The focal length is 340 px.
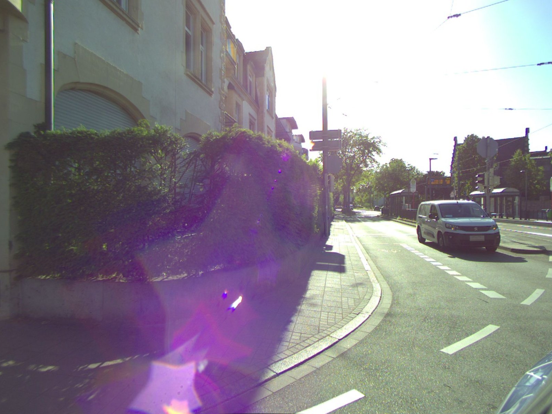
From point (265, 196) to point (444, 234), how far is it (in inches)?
372

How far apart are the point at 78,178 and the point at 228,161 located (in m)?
2.23

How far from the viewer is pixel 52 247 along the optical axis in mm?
4206

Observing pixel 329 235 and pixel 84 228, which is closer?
pixel 84 228

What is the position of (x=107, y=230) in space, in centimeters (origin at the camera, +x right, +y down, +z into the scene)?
(-208, 29, 414)

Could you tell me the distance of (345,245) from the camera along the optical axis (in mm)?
12988

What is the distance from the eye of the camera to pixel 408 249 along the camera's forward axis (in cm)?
1245

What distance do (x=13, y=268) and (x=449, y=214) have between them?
12.9 metres

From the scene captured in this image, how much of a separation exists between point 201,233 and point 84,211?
1467 millimetres

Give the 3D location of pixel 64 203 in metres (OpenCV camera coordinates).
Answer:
(-2.61, -0.04, 4.12)

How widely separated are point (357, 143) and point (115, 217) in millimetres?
65615

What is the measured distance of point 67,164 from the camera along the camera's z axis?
4.15 metres

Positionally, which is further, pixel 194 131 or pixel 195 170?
pixel 194 131

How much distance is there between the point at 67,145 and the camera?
431 centimetres

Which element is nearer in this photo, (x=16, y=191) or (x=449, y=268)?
(x=16, y=191)

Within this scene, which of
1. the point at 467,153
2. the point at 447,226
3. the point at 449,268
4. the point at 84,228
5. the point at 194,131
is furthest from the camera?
the point at 467,153

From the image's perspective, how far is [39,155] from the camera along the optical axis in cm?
447

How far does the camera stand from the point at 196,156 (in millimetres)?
4569

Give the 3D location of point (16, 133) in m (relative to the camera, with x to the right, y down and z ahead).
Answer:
(-3.40, -0.93, 4.34)

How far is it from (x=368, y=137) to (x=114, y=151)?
68.2 meters

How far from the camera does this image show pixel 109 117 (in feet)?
21.2

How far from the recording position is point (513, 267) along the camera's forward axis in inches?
344

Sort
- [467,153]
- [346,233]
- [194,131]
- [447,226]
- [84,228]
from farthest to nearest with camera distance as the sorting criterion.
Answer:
1. [467,153]
2. [346,233]
3. [447,226]
4. [194,131]
5. [84,228]
